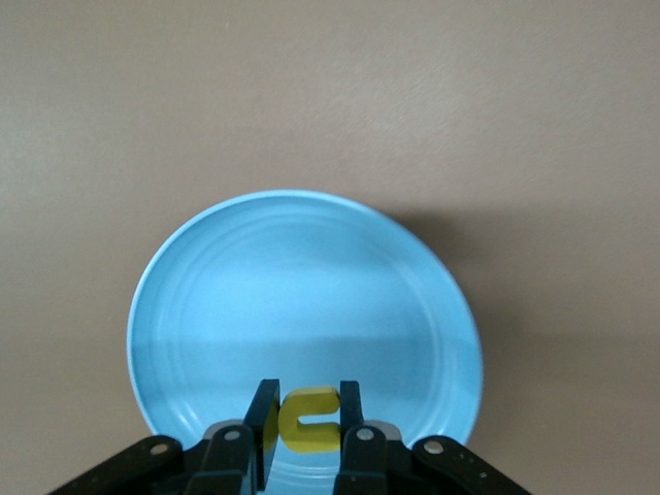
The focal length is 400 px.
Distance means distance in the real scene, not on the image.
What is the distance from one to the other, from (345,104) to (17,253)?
0.737ft

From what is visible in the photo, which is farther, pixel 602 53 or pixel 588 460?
pixel 588 460

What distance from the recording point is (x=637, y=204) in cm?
19.6

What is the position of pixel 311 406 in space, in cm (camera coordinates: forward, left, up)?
(14.9, 0.8, -5.8)

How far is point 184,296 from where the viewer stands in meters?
0.228

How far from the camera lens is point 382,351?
22.1 centimetres

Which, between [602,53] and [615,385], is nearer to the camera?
[602,53]

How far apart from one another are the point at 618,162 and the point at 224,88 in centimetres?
20.4

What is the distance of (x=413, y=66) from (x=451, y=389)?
16.8cm

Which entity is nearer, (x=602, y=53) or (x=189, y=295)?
(x=602, y=53)

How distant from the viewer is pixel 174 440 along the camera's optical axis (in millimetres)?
114

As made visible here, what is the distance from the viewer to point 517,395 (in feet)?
0.731

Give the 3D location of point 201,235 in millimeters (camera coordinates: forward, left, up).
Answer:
(216, 71, 9)

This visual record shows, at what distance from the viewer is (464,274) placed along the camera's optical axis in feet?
0.703

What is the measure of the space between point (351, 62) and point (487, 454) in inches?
9.12

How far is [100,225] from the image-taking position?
23.9 cm

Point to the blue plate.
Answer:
(304,299)

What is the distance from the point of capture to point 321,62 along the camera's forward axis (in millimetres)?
204
